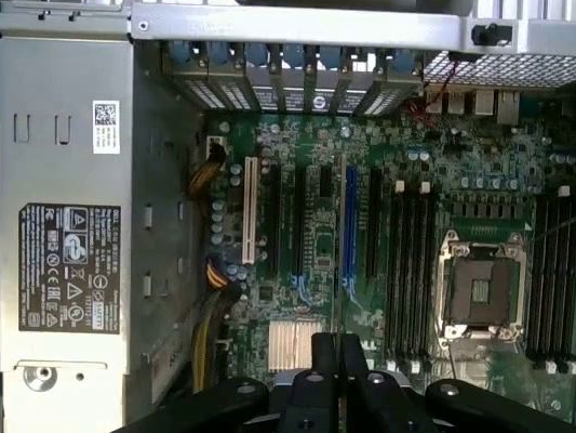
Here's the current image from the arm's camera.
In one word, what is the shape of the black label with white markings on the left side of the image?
Rectangular
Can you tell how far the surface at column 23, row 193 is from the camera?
~21.0 centimeters
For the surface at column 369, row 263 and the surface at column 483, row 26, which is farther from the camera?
the surface at column 369, row 263
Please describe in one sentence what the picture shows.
The picture shows the inside of an open computer case from above, with a green motherboard, a metal power supply housing on the left, and a black gripper at the bottom edge.
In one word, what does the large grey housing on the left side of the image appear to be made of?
Metal
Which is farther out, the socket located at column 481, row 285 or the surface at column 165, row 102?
the socket located at column 481, row 285
